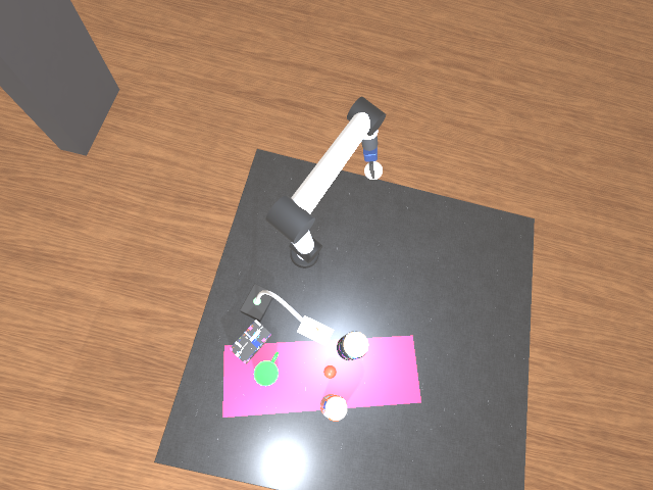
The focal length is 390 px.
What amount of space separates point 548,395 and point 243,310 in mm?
1708

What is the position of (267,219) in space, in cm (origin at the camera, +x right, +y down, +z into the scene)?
(-13.8, -5.9, 92.6)

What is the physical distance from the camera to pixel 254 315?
1.310 metres

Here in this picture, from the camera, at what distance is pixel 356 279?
1.443 metres

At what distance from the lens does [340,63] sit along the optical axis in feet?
8.527

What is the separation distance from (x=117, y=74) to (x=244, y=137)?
0.874 m

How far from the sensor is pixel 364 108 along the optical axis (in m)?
1.142

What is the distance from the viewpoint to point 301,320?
1140 mm

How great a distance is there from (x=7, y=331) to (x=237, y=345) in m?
1.378

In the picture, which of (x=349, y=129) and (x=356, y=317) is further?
(x=356, y=317)

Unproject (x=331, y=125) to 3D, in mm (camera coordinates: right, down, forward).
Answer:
(28, -744, 2436)

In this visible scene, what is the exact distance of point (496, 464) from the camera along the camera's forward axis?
1.291 m

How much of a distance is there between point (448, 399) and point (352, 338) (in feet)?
1.403

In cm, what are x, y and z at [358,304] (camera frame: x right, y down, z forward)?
(11.6, 21.5, 141.3)

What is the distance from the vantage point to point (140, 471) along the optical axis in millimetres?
1738

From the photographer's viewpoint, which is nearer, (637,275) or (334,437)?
(334,437)

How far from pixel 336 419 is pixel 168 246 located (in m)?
1.357

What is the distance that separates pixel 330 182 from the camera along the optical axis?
1.006 meters

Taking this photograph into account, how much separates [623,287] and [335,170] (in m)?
2.187

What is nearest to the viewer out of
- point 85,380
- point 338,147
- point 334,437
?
point 338,147

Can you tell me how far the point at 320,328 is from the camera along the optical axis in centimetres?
130.5

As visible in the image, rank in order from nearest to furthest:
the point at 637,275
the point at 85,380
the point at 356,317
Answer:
the point at 356,317 → the point at 85,380 → the point at 637,275

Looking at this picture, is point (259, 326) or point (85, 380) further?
point (85, 380)
